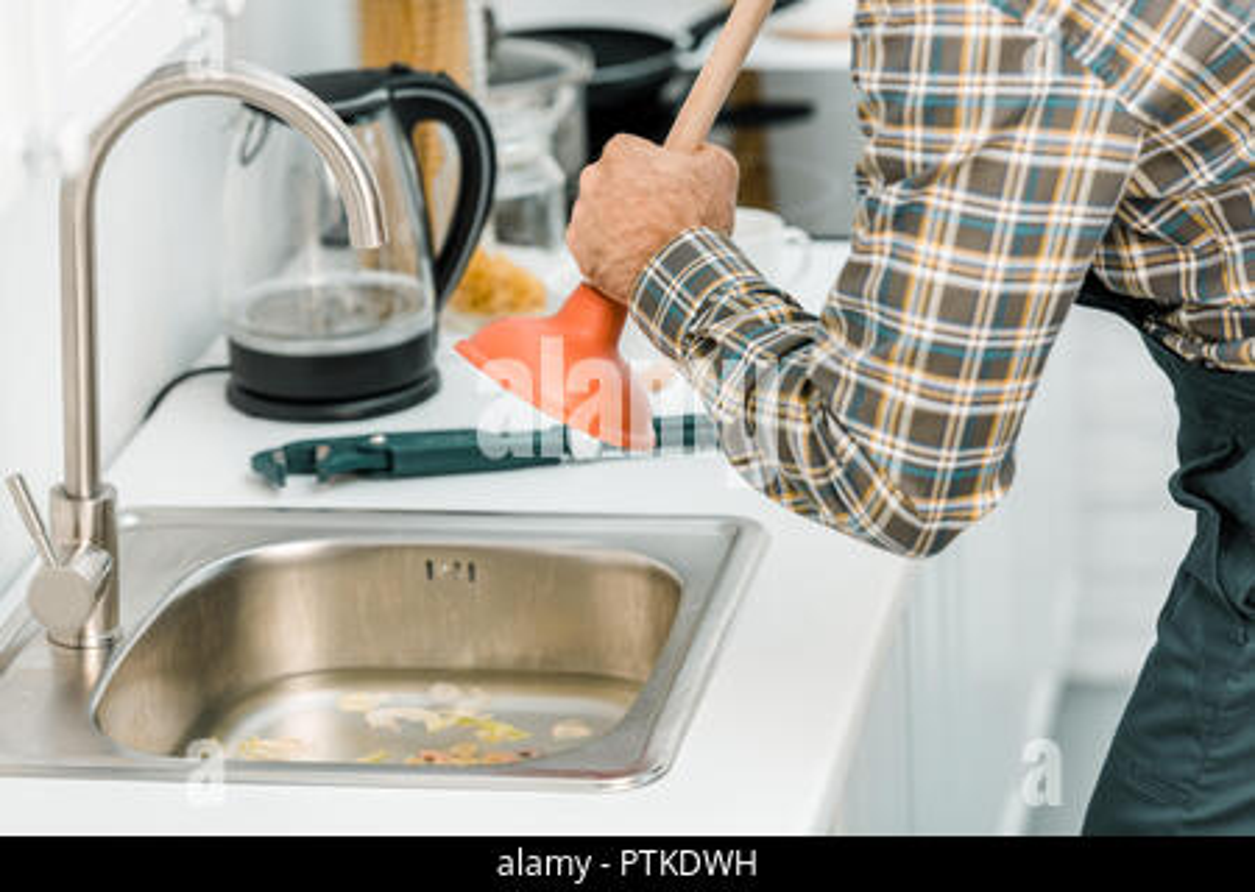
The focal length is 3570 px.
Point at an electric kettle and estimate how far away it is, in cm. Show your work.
Position in the image: (310, 260)
Endpoints: (288, 419), (408, 71)
Size in pixels = sqrt((408 - 288)^2 + (419 - 71)^2) = 368 px
True size ≈ 26.5 cm
Distance from the camera = focal length * true size / size in pixels = 3570 * 26.5 / 368 = 257.1 cm
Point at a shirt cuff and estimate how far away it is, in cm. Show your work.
Position in the image: (687, 285)
Endpoints: (645, 335), (732, 241)
Size in pixels = sqrt((732 - 645)^2 + (335 - 241)^2) = 128 px
True size ≈ 7.5 cm
Distance from the camera = focal length * true size / size in pixels = 3570 * 7.5 / 128 = 209.2 cm
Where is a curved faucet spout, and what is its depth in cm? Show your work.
Position in the image: (82, 316)
Endpoints: (54, 639), (255, 71)
Size in pixels = sqrt((255 - 54)^2 + (639 - 71)^2) = 603 px
True size ≈ 36.0 cm
Distance from the camera = focal length * true size / size in pixels = 3570 * 36.0 / 603 = 213.1 cm
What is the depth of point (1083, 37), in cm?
184.3
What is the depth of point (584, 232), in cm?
211.5
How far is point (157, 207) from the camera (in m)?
2.58
